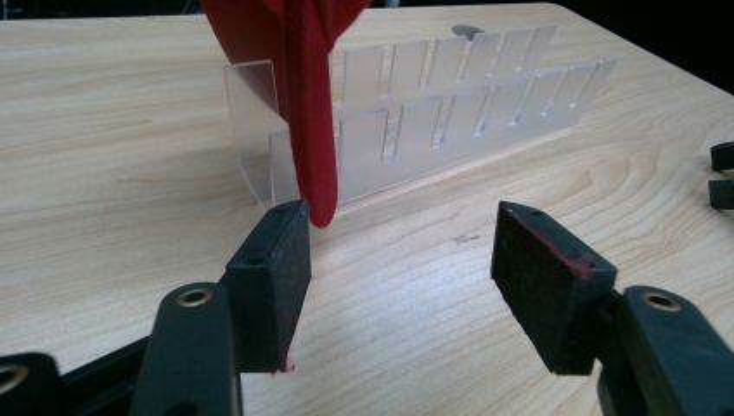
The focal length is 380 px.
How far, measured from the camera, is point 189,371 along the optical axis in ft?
0.172

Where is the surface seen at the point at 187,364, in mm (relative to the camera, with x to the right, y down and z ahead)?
(-26, 22, 54)

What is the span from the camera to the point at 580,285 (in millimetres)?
72

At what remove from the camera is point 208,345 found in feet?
0.187

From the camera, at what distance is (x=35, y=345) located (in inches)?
6.81

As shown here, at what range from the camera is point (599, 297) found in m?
0.073

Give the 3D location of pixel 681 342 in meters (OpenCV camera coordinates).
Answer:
(0.048, 0.020, 0.057)

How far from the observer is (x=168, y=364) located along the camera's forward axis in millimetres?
54

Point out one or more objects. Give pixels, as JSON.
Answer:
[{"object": "clear slotted rack", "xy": [416, 122]}]

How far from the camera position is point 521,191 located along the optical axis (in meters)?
0.360

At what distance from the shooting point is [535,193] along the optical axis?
14.32 inches
